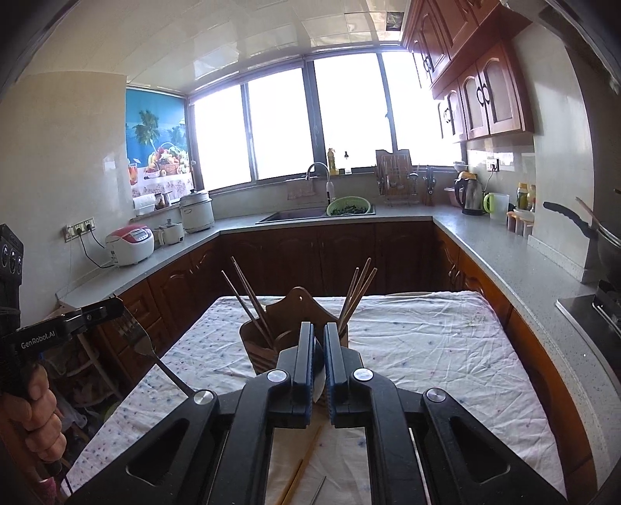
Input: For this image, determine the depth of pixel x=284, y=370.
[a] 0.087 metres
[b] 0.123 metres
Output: [a]
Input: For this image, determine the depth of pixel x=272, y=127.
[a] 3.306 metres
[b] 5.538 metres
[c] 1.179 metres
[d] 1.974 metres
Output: [d]
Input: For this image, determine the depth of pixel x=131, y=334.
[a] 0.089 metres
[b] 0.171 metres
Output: [b]
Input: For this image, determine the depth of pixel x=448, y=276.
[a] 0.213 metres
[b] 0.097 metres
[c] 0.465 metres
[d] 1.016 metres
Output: [d]
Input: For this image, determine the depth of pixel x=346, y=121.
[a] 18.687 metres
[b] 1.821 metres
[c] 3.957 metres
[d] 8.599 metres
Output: [b]
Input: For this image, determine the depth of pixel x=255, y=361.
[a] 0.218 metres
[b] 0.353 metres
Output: [b]
